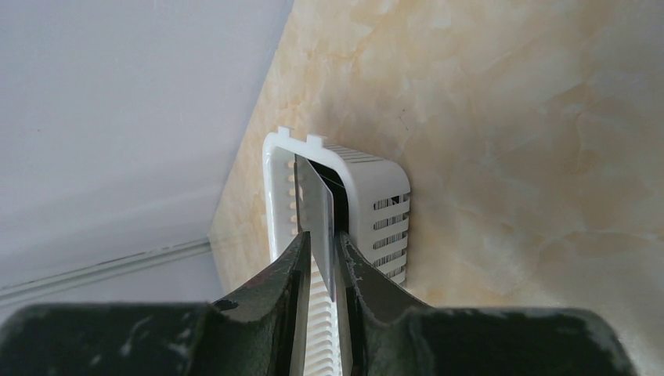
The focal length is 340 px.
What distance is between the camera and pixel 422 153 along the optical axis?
6.03 inches

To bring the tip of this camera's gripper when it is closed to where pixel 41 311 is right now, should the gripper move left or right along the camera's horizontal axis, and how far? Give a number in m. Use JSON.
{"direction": "left", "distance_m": 0.024}

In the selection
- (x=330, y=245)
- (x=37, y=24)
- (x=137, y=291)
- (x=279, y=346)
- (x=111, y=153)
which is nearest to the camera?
(x=279, y=346)

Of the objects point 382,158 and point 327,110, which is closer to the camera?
point 382,158

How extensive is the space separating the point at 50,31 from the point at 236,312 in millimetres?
227

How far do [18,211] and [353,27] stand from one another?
1.421 ft

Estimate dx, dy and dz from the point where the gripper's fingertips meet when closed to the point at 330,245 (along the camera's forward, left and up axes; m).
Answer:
(0.005, -0.003, -0.005)

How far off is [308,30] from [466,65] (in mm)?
128

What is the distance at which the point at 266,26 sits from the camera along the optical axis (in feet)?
0.828

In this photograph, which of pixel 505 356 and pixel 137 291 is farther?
pixel 137 291

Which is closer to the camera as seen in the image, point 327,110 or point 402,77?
point 402,77

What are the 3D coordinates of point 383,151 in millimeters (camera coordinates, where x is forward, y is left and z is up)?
(177, -27, 20)

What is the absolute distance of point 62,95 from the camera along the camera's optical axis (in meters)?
0.244

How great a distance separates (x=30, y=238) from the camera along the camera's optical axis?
1.518ft

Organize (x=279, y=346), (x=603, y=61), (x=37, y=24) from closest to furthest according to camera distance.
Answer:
1. (x=279, y=346)
2. (x=603, y=61)
3. (x=37, y=24)

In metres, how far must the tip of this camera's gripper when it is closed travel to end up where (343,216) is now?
0.013

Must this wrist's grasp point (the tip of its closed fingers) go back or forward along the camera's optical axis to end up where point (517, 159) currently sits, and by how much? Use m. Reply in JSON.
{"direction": "back", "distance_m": 0.034}

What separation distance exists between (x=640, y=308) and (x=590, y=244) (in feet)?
0.065

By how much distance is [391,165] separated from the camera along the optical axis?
6.22 inches

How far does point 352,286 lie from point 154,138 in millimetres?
326

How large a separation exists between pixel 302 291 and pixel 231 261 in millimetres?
551

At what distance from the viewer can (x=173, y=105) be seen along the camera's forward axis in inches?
11.90

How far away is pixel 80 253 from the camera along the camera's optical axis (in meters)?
0.602

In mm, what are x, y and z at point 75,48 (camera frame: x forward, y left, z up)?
(212, 163, 90)

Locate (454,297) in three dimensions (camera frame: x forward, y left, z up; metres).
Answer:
(0.153, -0.055, -0.048)

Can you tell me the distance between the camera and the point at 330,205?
0.151 m

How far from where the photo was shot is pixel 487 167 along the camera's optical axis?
0.414 feet
